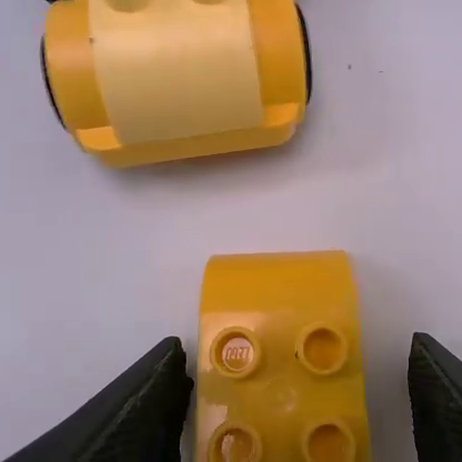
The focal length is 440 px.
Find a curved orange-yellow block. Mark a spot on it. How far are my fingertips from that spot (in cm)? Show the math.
Where the fingertips would meet: at (298, 360), depth ~ 9.5 cm
Curved orange-yellow block: at (281, 374), depth ~ 7.9 cm
Forward = object depth - fingertip depth = 7.9 - 9.5 = -1.6 cm
Right of the fingertips ~ -0.3 cm
Down from the fingertips ~ -0.3 cm
Total distance = sqrt(forward**2 + right**2 + down**2) = sqrt((-1.6)**2 + (-0.3)**2 + (-0.3)**2) = 1.7 cm
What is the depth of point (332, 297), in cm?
8.5
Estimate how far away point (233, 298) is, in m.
0.085
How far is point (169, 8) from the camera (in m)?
0.089
